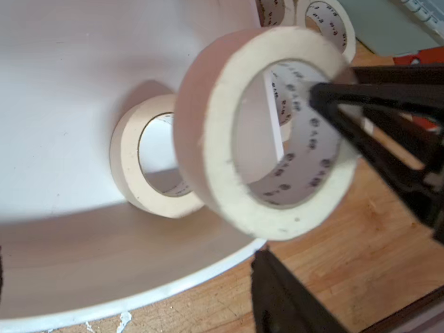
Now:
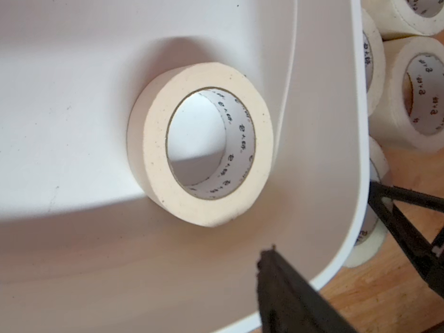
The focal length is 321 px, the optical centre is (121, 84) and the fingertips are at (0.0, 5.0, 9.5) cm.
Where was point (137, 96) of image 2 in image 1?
[115, 125]
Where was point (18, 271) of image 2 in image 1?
[29, 259]
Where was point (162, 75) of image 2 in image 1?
[132, 108]
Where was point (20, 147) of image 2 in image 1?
[29, 164]
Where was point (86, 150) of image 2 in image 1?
[79, 167]
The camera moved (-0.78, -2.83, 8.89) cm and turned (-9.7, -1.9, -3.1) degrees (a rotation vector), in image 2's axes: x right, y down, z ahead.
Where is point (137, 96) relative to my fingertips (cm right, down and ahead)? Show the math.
Same point in image 1: (115, 125)
Lens distortion: small, but non-square pixels can throw off triangulation
Depth ≈ 26.5 cm
Right of the camera = (x - centre x) * depth / focal length = (137 - 121) * 26.5 / 321 = 1.3 cm
Down from the camera = (y - centre y) * depth / focal length = (96 - 84) * 26.5 / 321 = 1.0 cm
From the fingertips = (right, down, depth) - fingertips = (1.3, 1.0, 26.5) - (0.0, 5.0, 9.5) = (1.3, -4.0, 17.0) cm
Would closing now pinch that exact spot? no
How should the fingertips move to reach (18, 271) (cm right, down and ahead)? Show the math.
Same point in image 1: (29, 259)
Lens distortion: small
With the camera's turn undone = (29, 259) rotated by (9.7, 1.9, 3.1) degrees = (39, 188)
Shift in y = 188 - 271 = -83 px
Pixels from centre = 188 - 84 = 104 px
Depth = (focal length * move down - pixels from centre * move ahead) / shift = (321 * (-2.83) - 104 * 8.89) / (-83) = (-908.43 - 924.56) / (-83) = -1832.99 / (-83) = 22.1 cm
Right of the camera ≈ -7.1 cm
Down from the camera ≈ 12.2 cm
From the fingertips = (right, down, depth) - fingertips = (-7.1, 12.2, 22.1) - (0.0, 5.0, 9.5) = (-7.1, 7.2, 12.6) cm
Would closing now pinch that exact spot? no
